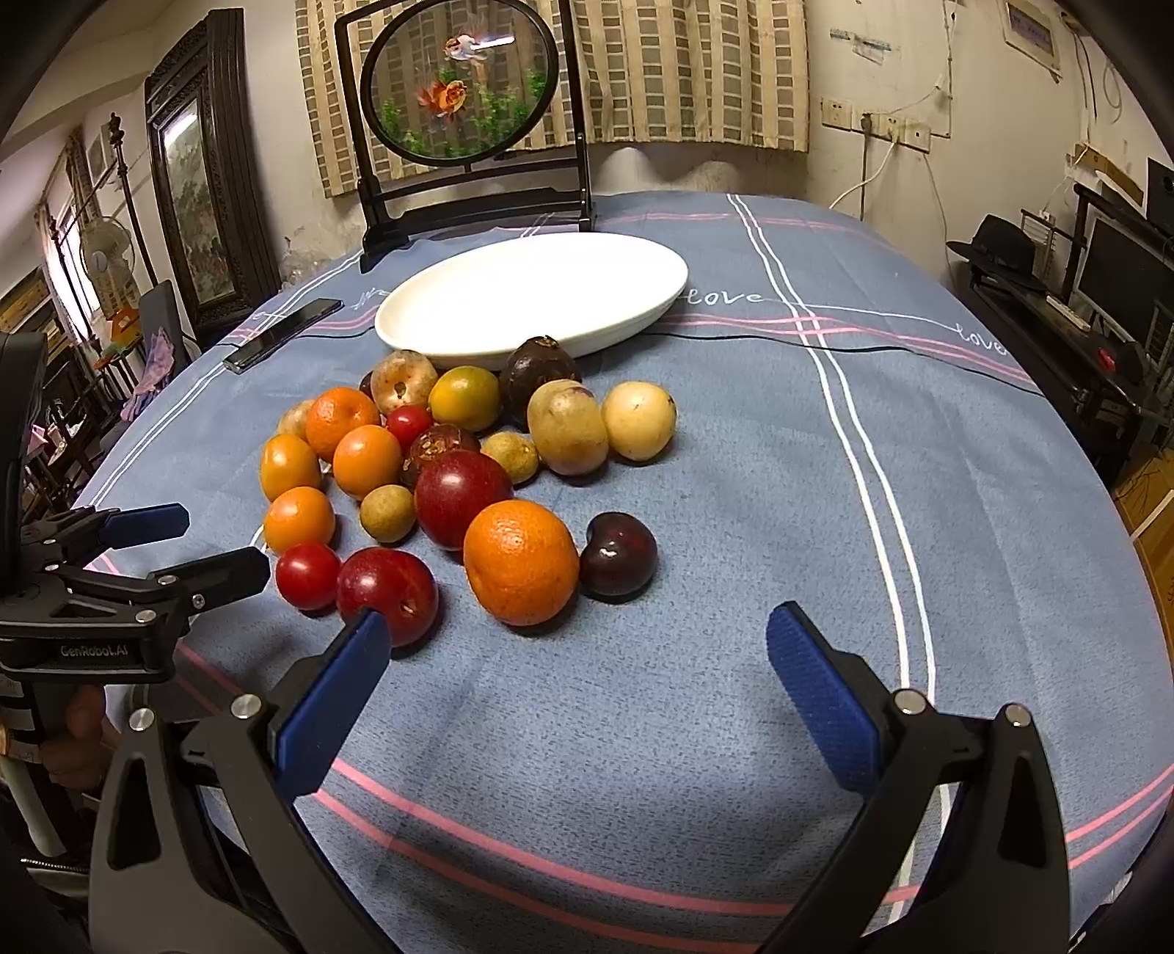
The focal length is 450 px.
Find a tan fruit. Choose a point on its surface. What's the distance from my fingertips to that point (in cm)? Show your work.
Where the fingertips would meet: at (585, 603), depth ≈ 12.9 cm
Tan fruit: at (564, 419), depth ≈ 19.5 cm
Forward = object depth - fingertip depth = 19.5 - 12.9 = 6.6 cm
Right of the fingertips ≈ -0.8 cm
Down from the fingertips ≈ -6.3 cm
Distance = sqrt(forward^2 + right^2 + down^2) = sqrt(6.6^2 + (-0.8)^2 + (-6.3)^2) = 9.2 cm
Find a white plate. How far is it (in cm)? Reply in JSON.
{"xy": [588, 289], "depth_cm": 37.3}
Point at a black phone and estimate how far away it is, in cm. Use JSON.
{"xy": [271, 339], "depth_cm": 41.4}
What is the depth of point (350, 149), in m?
1.01
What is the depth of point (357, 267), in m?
0.59
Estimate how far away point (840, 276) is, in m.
0.36
